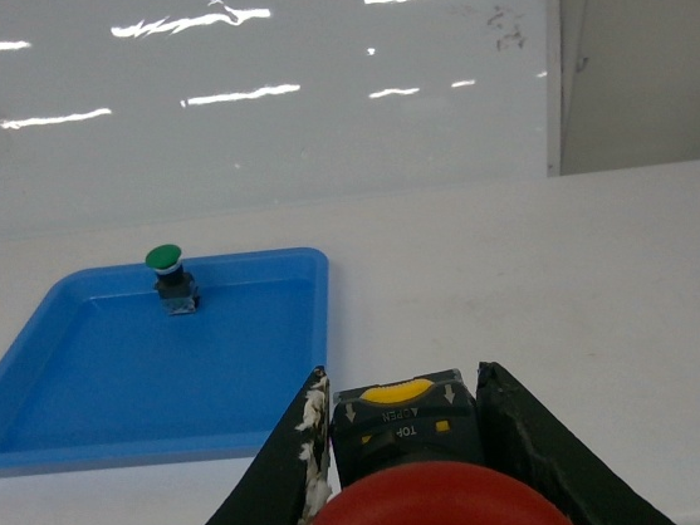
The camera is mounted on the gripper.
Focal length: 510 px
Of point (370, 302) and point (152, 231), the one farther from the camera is point (152, 231).
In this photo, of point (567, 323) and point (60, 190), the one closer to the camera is point (567, 323).
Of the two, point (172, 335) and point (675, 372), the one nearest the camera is point (675, 372).
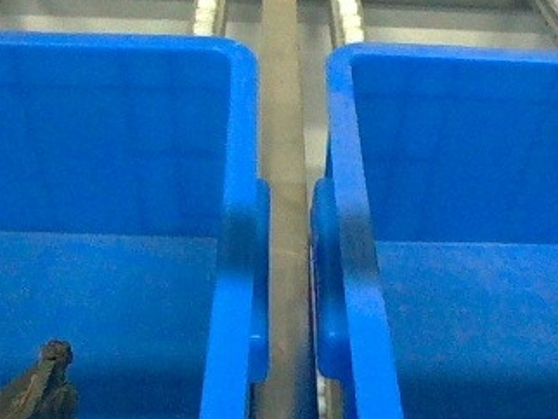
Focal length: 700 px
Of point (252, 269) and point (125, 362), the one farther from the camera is point (125, 362).
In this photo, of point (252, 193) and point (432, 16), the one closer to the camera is point (252, 193).
